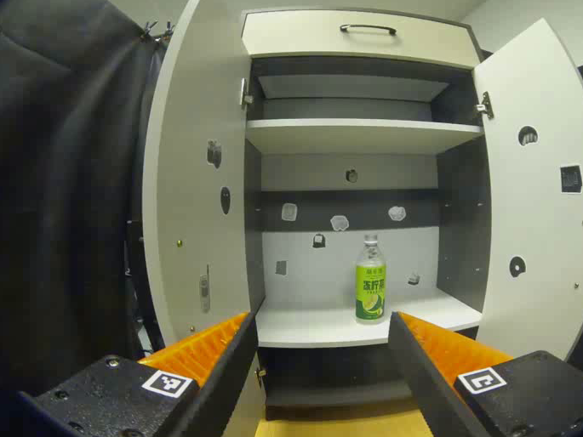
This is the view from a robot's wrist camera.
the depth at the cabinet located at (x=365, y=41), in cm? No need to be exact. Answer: 41 cm
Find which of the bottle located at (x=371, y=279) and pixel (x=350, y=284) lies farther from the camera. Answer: pixel (x=350, y=284)
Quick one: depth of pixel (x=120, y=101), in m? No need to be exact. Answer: 0.65 m
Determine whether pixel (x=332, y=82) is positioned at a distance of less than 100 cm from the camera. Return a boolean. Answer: true
